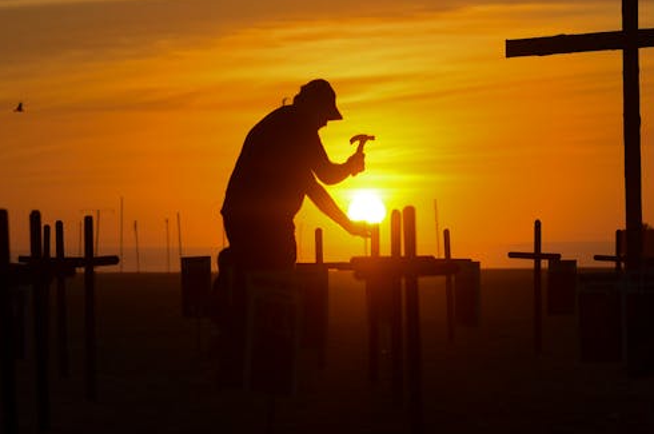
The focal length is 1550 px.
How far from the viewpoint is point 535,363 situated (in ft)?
69.9

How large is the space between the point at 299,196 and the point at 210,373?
14.4 ft

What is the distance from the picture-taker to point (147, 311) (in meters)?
35.4

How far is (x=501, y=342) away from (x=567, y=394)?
789cm

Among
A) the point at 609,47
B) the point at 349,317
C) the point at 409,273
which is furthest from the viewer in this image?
the point at 349,317

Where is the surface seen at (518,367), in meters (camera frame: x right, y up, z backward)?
(2.56, -2.02, -20.69)

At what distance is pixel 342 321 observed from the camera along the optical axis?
31665 millimetres

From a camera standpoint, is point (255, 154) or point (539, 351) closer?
point (255, 154)

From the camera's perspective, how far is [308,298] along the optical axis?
66.2 ft

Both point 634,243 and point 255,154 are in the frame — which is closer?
point 255,154

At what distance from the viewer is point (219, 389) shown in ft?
57.8

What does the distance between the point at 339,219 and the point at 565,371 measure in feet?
17.1

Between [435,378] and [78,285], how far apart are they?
35.3m

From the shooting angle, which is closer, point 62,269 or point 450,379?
point 62,269

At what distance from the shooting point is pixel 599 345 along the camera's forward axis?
777 inches

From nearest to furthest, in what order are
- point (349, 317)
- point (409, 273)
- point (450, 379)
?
point (409, 273) → point (450, 379) → point (349, 317)

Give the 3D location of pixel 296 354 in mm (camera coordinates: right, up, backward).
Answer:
(-257, -1177, -13309)

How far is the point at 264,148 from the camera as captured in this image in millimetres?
16503

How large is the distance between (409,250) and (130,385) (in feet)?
19.3

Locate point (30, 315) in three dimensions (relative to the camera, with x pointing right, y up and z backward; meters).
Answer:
(-6.34, -2.11, -33.44)

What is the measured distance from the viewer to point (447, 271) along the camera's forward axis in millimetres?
15049

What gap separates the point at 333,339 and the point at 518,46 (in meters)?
6.26

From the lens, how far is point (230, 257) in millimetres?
16798
